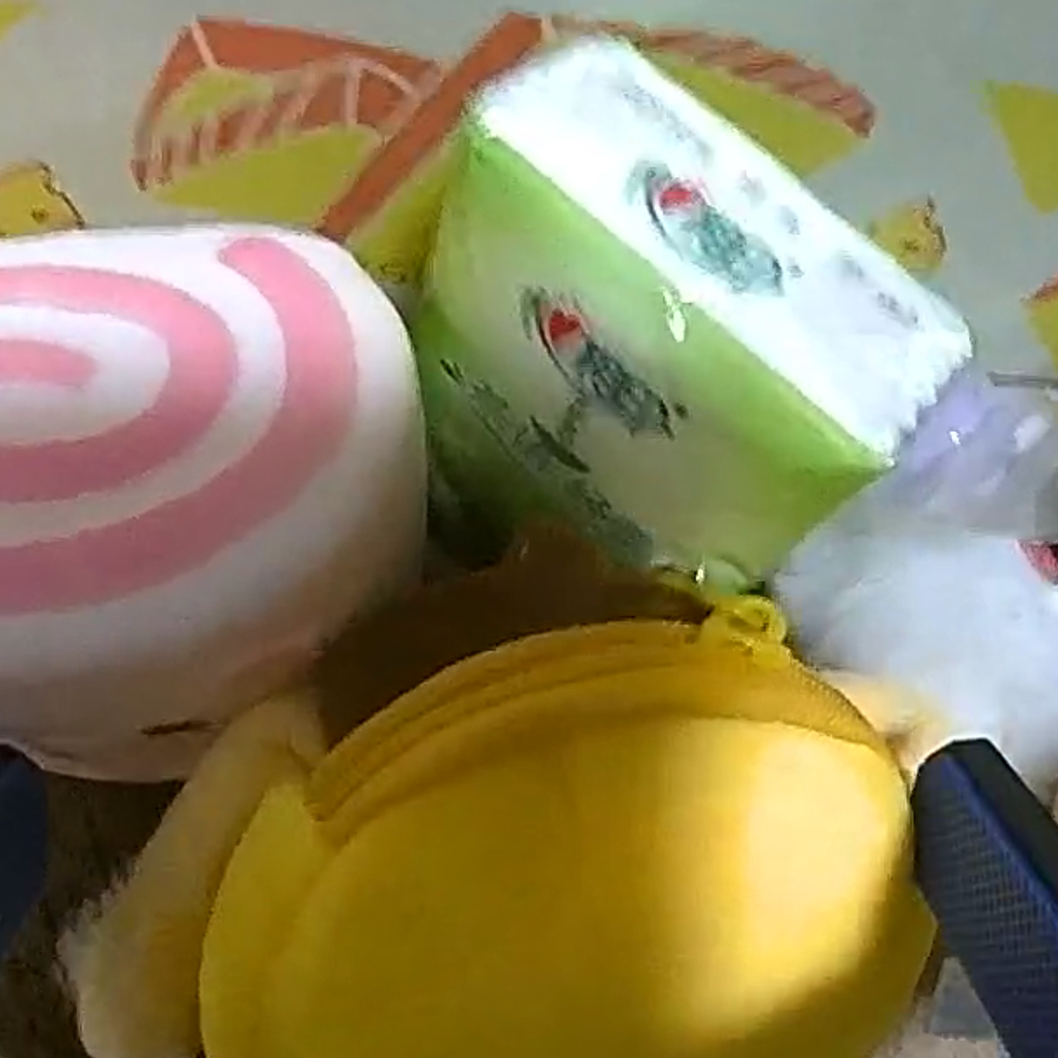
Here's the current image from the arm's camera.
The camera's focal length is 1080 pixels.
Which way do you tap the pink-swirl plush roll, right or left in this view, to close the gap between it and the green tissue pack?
right
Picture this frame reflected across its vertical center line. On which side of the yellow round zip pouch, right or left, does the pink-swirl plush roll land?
right
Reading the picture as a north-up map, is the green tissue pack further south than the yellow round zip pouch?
no
